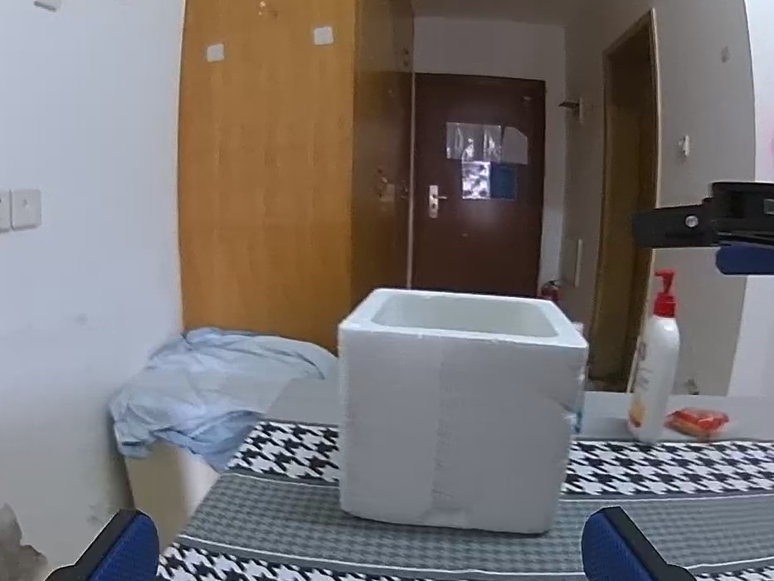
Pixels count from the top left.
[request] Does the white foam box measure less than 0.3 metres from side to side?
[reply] Yes.
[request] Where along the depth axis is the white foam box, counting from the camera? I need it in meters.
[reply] 0.358
